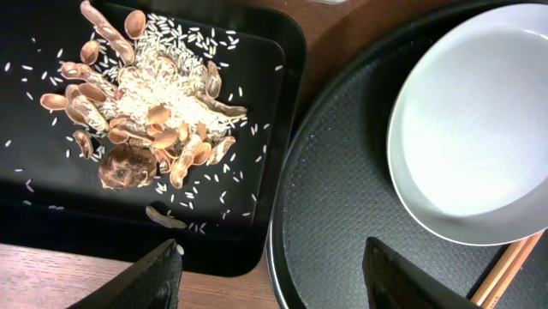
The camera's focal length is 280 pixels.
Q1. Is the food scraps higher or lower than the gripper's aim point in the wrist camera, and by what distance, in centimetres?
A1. up 1.1

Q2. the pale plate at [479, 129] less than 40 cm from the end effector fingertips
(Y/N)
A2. Y.

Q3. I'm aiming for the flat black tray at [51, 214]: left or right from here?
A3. left

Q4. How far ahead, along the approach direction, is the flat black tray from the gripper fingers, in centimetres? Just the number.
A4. 10.8

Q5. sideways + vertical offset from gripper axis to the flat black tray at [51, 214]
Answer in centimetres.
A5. left 18.1, then down 6.9

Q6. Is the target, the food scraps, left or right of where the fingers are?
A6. left

